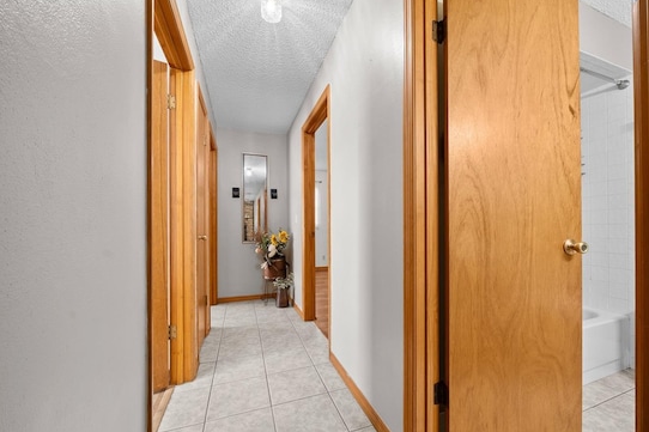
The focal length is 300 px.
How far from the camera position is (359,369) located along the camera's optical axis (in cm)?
172

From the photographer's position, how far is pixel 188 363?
1988 millimetres

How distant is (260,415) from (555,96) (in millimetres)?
2090

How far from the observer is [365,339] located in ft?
5.41

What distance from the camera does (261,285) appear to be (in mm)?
4361

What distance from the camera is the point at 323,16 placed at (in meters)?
2.09

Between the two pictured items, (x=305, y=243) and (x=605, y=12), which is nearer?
(x=605, y=12)

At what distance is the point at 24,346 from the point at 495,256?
1.35 metres

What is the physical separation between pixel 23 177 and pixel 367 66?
1.61 m

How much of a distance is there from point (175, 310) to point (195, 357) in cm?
39

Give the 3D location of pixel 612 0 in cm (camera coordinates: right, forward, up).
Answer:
(179, 181, 133)

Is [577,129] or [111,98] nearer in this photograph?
[111,98]

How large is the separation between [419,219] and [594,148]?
2389 millimetres

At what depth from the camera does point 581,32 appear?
1.89 meters

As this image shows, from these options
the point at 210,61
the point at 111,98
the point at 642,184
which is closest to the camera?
the point at 642,184

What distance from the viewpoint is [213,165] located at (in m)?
4.03

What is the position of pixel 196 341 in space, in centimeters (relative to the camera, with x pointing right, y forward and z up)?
(-92, 222, -92)

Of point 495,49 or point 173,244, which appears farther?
point 173,244

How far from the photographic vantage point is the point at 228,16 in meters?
2.12

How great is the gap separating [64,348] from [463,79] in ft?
4.71

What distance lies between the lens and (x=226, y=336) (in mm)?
2833

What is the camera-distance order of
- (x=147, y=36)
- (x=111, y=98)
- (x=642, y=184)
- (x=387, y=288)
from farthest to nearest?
(x=387, y=288)
(x=147, y=36)
(x=111, y=98)
(x=642, y=184)

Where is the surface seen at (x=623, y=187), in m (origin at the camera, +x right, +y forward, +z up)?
(2.35, 2.22, 0.22)
